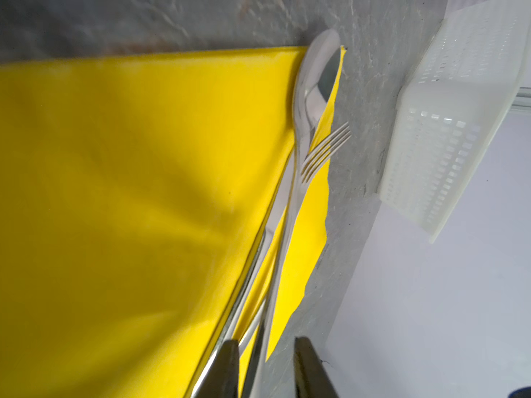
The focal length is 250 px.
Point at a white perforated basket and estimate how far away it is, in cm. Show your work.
Pixel: (459, 94)
Opposite edges: (410, 80), (497, 128)
Size in the image = √((497 − 410)² + (128 − 80)²) = 99 px
Actual size ≈ 11.2 cm
Distance = focal length × actual size ÷ size in the image = 250 × 11.2 ÷ 99 = 28.3 cm
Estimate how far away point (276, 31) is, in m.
0.092
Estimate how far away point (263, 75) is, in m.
0.091
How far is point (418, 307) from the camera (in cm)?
58.8
